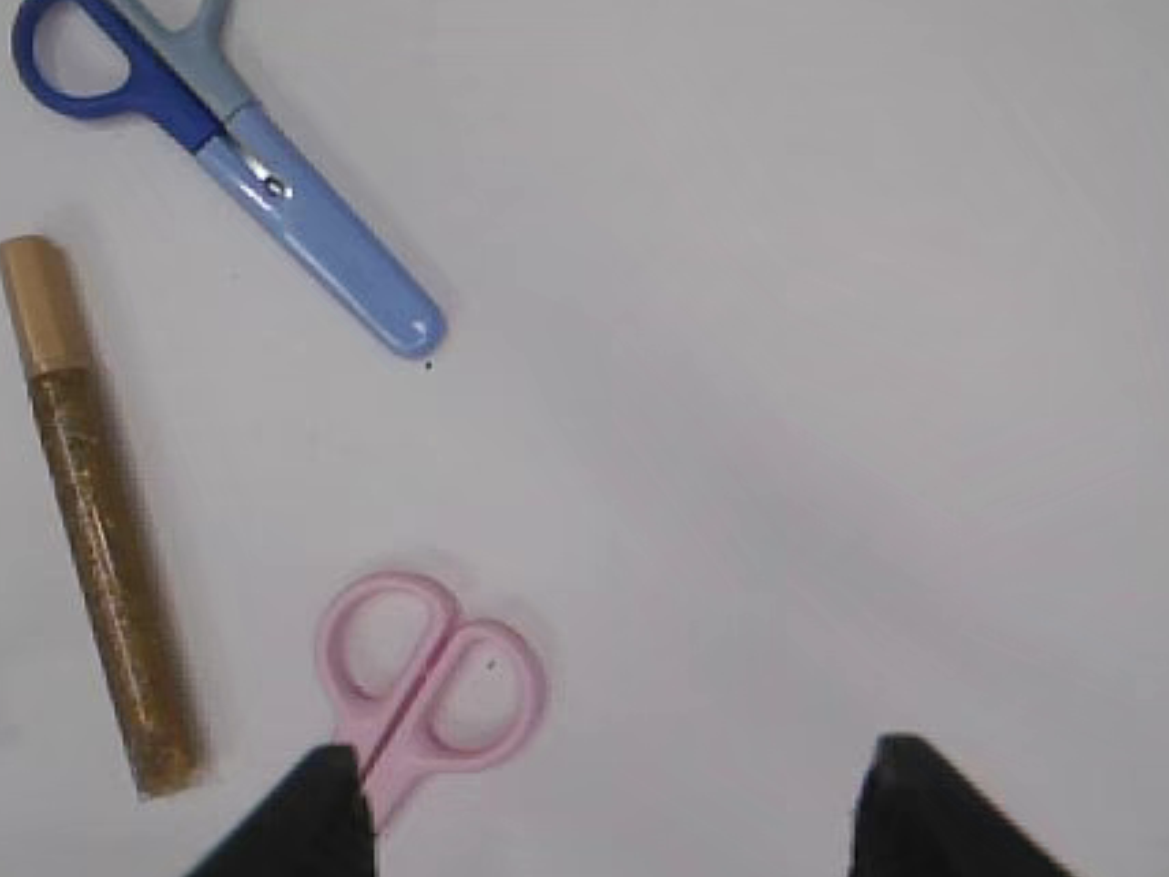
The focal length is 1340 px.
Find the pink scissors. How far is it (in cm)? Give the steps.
Location: (389, 728)
Endpoints: (364, 580), (472, 770)
Apparent span = √((472 − 364)² + (770 − 580)²) = 219 px
Real span ≈ 5.0 cm
Distance from the camera = focal length × real span / apparent span = 1340 × 5.0 / 219 = 30.6 cm
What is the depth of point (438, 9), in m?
0.312
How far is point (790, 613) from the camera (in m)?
0.302
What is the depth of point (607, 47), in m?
0.309
